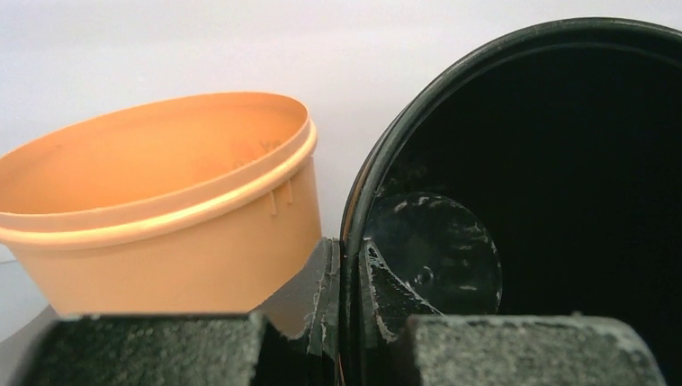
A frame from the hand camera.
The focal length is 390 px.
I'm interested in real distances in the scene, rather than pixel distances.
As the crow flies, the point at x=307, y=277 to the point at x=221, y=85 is 513 mm.
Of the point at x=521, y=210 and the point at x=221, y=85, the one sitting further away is the point at x=221, y=85.
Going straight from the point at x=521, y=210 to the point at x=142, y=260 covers 214 mm.
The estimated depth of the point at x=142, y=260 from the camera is 213 mm.
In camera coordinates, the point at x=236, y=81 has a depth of 554 mm.
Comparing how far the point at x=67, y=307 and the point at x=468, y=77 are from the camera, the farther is the point at x=67, y=307.
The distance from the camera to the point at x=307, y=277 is 102 mm.
